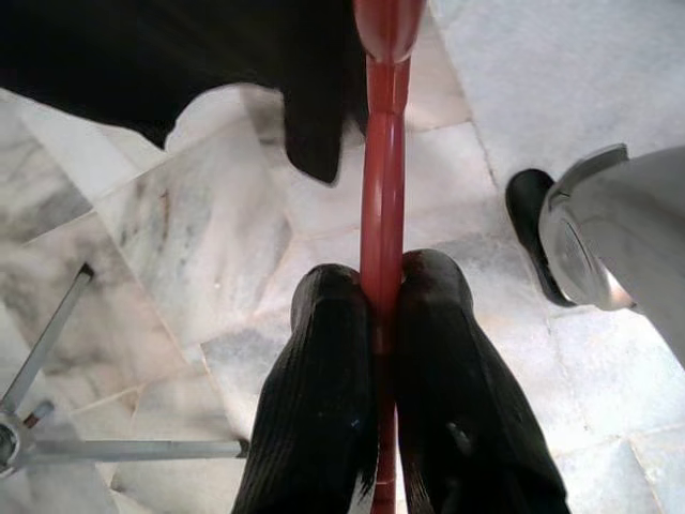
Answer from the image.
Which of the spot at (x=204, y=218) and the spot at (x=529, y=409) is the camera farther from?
The spot at (x=204, y=218).
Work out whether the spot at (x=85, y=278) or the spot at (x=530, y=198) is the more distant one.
The spot at (x=85, y=278).
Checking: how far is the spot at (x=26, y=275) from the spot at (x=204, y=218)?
About 0.425 m.
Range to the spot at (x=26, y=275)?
About 0.845 m.
